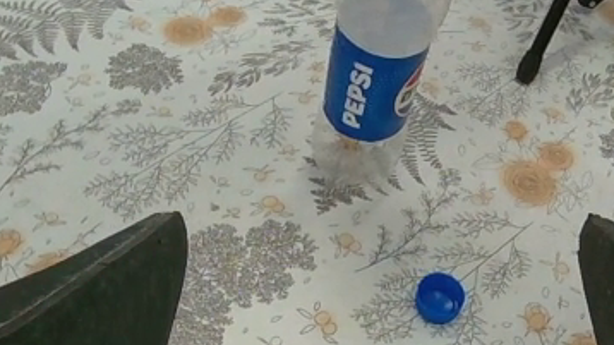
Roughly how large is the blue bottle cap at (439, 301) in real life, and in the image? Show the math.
True span ≈ 3.1 cm
Edges: (439, 273), (439, 323)
Span in the image = 323 - 273 = 50 px
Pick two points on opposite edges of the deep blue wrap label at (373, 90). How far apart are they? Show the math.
True span ≈ 5.4 cm
Edges: (327, 78), (412, 101)
Span in the image = √((412 - 327)² + (101 - 78)²) = 88 px
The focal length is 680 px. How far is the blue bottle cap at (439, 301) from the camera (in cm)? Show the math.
Distance from the camera = focal length · true span / span in the image = 680 · 3.1 / 50 = 42.2 cm
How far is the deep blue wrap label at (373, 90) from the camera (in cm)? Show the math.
Distance from the camera = focal length · true span / span in the image = 680 · 5.4 / 88 = 41.7 cm
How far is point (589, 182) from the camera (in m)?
0.524
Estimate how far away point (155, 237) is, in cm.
13.2
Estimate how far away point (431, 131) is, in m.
0.536
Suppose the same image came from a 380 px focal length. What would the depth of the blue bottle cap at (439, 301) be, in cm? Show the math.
Distance from the camera = focal length · true span / span in the image = 380 · 3.1 / 50 = 23.6 cm
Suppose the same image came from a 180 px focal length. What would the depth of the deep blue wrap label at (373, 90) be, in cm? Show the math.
Distance from the camera = focal length · true span / span in the image = 180 · 5.4 / 88 = 11.0 cm
